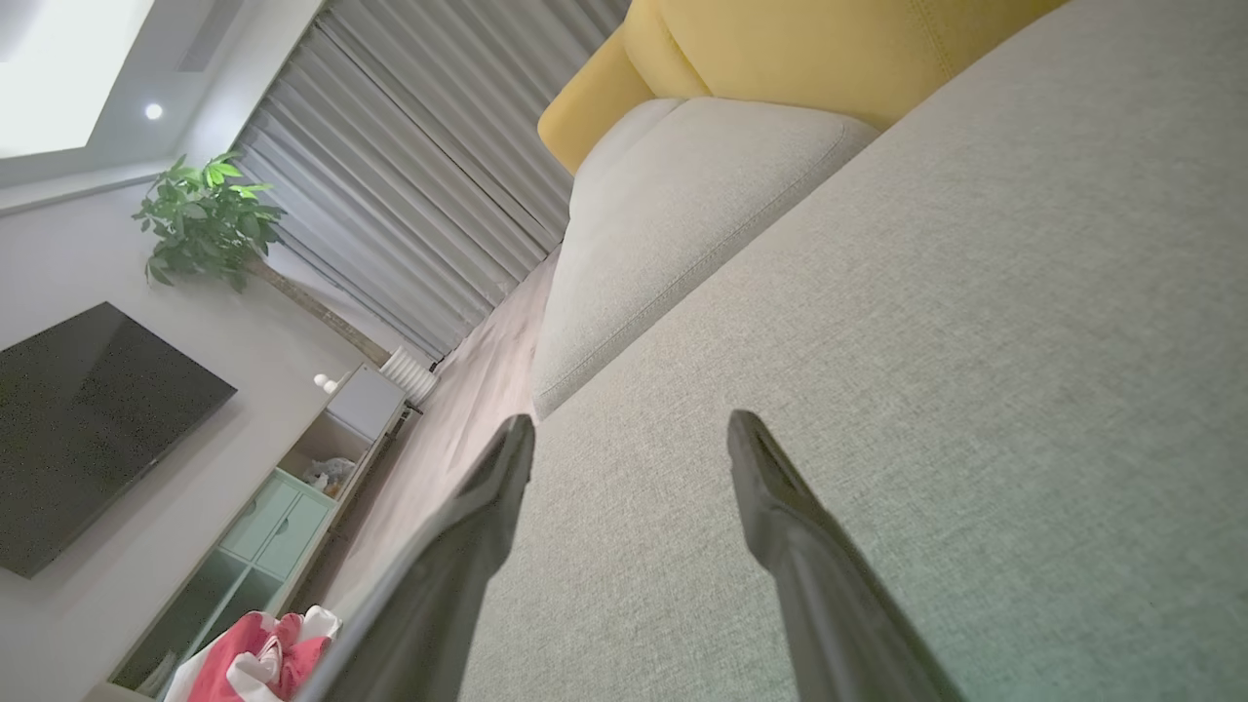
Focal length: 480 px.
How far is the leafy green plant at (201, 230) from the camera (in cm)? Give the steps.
Physical size ≈ 79.0 cm
Opposite edges: (162, 283), (244, 175)
Apparent size = √((244 − 162)² + (283 − 175)²) = 136 px
Distance = focal length × physical size / apparent size = 480 × 79.0 / 136 = 278.8 cm
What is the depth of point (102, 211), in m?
2.564
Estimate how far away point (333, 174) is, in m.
3.344
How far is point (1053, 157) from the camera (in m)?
0.218
